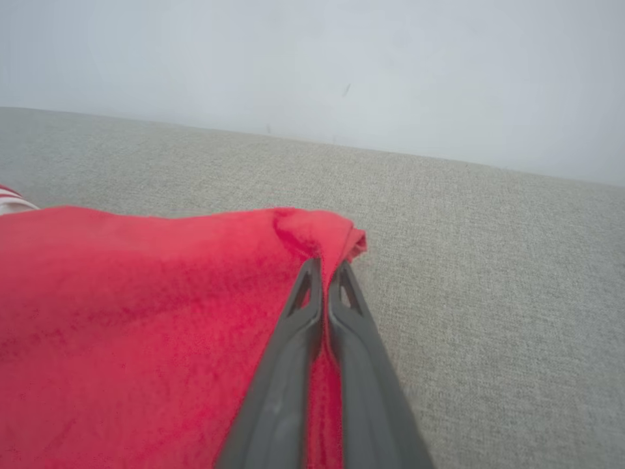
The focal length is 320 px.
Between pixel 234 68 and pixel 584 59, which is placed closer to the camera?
pixel 584 59

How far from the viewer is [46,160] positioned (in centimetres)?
29.7

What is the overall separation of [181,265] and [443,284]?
127 millimetres

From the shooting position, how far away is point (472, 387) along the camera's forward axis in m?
0.12

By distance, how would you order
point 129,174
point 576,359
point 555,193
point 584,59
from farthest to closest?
point 584,59 > point 129,174 > point 555,193 > point 576,359

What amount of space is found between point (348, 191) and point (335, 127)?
0.26 meters

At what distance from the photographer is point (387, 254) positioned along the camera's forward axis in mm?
178

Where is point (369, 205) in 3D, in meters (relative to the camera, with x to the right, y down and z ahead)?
(0.039, -0.020, 0.216)

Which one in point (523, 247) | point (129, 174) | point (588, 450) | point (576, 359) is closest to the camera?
point (588, 450)

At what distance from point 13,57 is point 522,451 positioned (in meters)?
0.84

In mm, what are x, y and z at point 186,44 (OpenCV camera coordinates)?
(-171, -259, 465)

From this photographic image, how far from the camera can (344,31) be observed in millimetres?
392

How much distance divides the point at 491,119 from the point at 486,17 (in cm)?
11.0

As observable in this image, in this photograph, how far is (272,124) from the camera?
0.49 m

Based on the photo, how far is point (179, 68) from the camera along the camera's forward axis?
1.608 feet

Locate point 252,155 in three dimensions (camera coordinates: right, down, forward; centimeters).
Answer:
(-5.1, -6.8, 28.7)

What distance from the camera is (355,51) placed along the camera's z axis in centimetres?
40.1

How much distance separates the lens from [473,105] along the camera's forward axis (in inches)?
15.35

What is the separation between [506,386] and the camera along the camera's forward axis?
118 mm

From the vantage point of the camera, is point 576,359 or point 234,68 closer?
point 576,359

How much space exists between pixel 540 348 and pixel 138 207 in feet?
0.82

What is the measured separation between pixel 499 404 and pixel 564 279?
3.31 inches

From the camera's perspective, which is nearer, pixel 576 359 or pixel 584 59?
pixel 576 359
